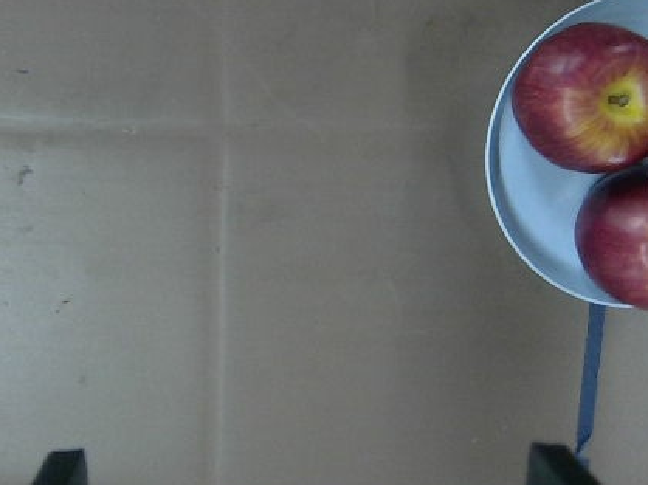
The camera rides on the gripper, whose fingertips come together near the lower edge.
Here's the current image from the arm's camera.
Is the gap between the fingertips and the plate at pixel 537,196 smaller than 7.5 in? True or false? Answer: False
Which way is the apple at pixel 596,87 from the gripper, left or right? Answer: right
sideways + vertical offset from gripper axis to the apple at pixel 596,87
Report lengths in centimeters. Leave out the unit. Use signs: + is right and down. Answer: (15.6, -9.6)
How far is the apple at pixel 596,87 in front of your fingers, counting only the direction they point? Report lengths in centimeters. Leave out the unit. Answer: 20.5
